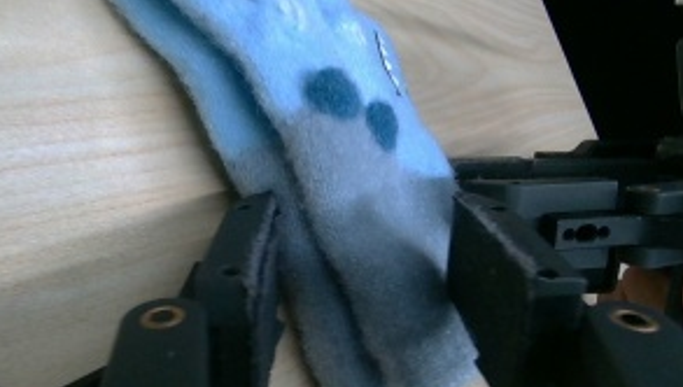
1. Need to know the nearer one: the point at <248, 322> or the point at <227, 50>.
the point at <248, 322>
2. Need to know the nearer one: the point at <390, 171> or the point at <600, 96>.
the point at <390, 171>
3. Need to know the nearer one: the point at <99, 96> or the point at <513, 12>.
the point at <99, 96>
